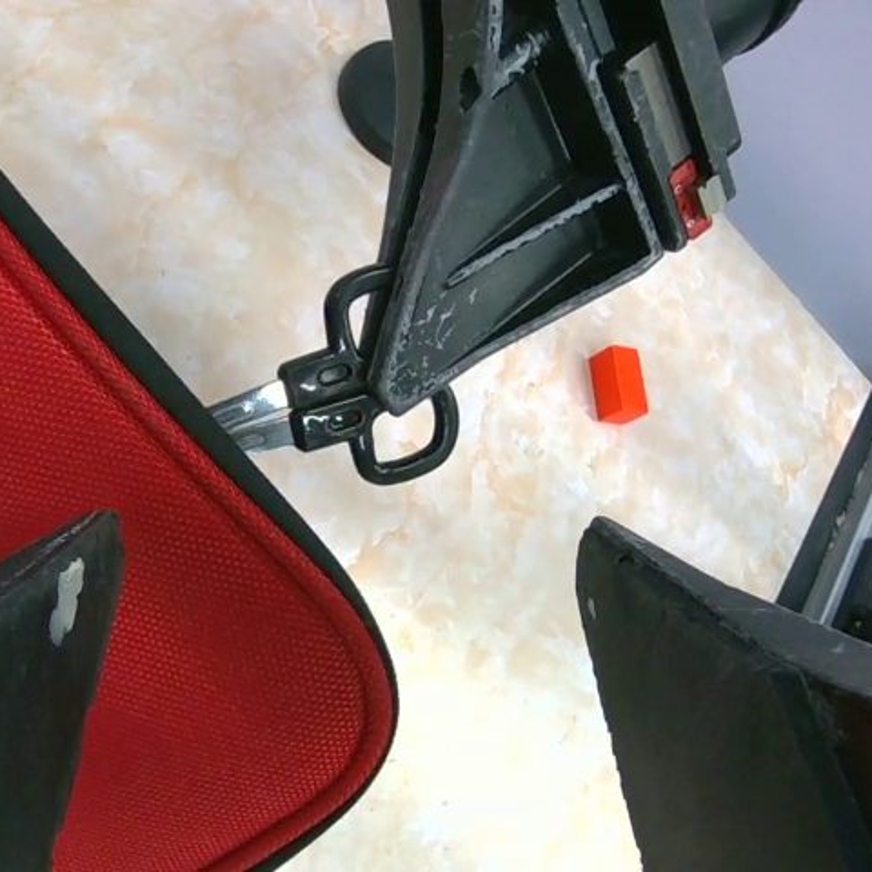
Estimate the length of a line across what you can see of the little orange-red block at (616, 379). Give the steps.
Actual size: about 5.4 cm
Endpoints: (610, 348), (625, 423)
Size in pixels = sqrt((625 - 610)^2 + (423 - 348)^2) = 76 px
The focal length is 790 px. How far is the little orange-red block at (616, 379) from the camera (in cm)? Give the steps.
Depth = focal length * actual size / size in pixels = 790 * 5.4 / 76 = 56.1 cm
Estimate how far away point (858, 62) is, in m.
0.627
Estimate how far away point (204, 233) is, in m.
0.480
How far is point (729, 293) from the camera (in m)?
0.678
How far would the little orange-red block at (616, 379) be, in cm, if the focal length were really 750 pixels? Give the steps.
Depth = focal length * actual size / size in pixels = 750 * 5.4 / 76 = 53.3 cm
